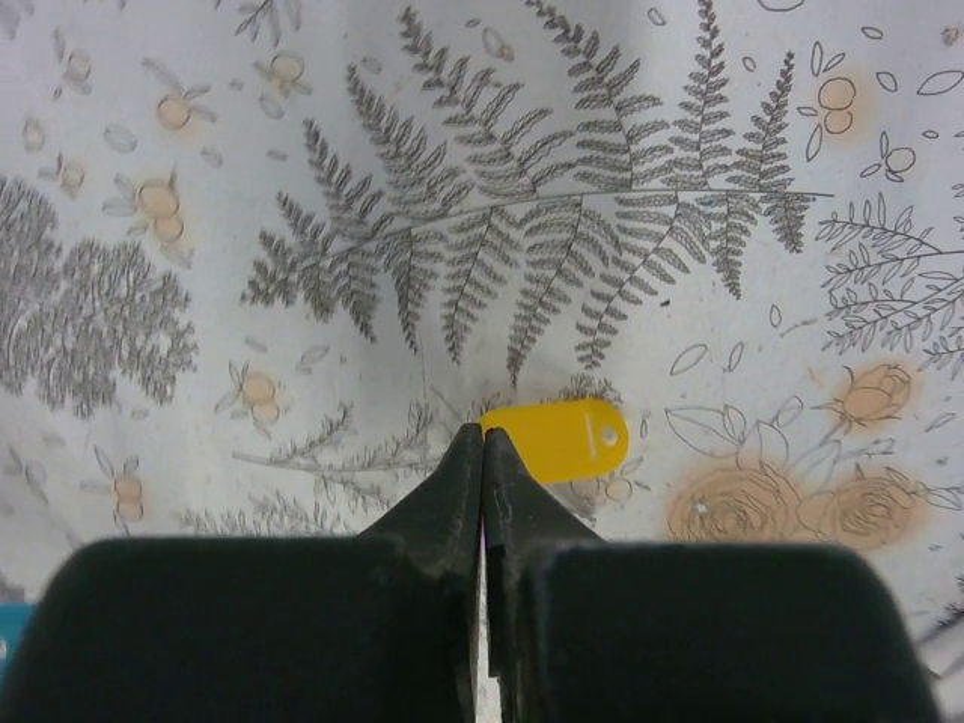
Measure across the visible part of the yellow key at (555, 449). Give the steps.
Actual span ≈ 2.2 cm
Edge pixels: (551, 404), (559, 482)
Span in the image = √((559 - 551)² + (482 - 404)²) = 78 px
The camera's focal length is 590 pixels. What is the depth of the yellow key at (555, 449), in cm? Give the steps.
Distance = focal length · actual span / span in the image = 590 · 2.2 / 78 = 16.6 cm
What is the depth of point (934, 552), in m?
0.183
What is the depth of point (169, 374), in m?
0.179
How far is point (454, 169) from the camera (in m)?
0.156
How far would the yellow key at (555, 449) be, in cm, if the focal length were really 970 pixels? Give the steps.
Distance = focal length · actual span / span in the image = 970 · 2.2 / 78 = 27.4 cm
